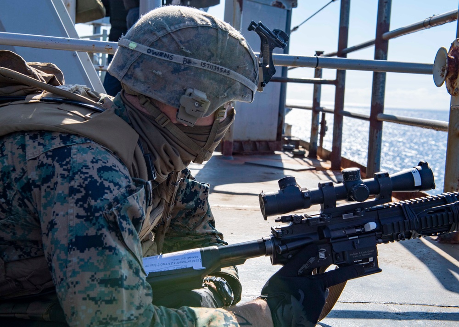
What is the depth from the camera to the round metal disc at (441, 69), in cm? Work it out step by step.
Opposite edges: (440, 47), (440, 86)
Real span parallel to the image plane ~ 24.4 cm
Span in pixels = 86 - 47 = 39 px
Focal length ~ 440 px
Distance = focal length * real span / span in pixels = 440 * 24.4 / 39 = 275.3 cm
